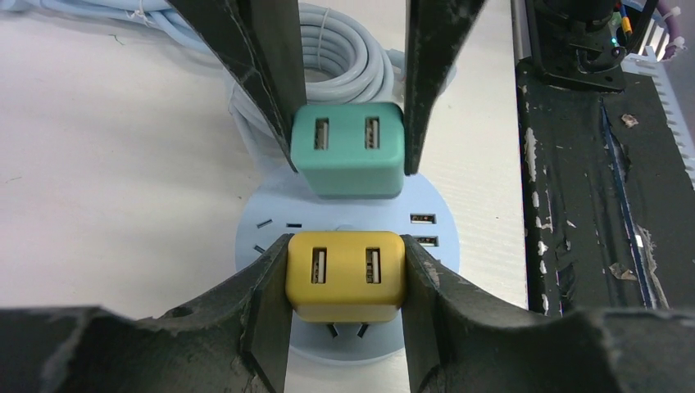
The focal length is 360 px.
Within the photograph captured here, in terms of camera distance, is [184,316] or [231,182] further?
[231,182]

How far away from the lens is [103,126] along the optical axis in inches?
8.77

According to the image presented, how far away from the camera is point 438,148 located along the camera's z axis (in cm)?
24.0

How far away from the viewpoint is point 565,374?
0.126 ft

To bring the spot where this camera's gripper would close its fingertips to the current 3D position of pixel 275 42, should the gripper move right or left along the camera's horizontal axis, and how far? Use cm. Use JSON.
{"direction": "left", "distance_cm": 2.3}

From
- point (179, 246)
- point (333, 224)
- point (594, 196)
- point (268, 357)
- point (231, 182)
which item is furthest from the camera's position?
point (594, 196)

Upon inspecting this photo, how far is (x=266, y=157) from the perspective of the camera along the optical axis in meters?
0.22

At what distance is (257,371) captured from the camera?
3.12 inches

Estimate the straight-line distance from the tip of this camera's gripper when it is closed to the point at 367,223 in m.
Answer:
0.02

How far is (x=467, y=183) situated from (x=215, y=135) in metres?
0.17

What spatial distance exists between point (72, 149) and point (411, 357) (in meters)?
0.23

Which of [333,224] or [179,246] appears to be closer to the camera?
[333,224]

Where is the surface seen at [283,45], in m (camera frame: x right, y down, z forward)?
(-0.024, -0.053, 0.122)

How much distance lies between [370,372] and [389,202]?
0.270ft

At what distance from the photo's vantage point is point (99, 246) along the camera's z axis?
185 millimetres

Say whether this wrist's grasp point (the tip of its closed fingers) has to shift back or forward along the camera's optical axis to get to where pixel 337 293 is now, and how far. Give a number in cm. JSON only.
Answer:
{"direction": "back", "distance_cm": 3.7}

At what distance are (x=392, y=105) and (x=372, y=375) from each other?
0.12m

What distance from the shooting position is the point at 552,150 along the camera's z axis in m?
0.25

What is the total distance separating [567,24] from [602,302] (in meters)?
0.24

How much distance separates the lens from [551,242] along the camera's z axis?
212 mm

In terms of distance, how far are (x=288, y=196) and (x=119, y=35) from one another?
211mm

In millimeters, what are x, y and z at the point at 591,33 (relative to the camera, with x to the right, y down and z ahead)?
(208, -143, 305)

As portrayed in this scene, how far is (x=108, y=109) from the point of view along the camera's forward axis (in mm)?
230

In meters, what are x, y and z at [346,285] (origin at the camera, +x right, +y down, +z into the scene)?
(-0.002, 0.028, 0.113)

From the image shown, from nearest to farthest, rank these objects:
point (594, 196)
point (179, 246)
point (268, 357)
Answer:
point (268, 357)
point (179, 246)
point (594, 196)

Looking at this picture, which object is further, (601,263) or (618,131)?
(618,131)

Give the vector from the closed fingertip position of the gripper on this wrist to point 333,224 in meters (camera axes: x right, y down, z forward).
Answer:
(-0.007, -0.006, 0.019)
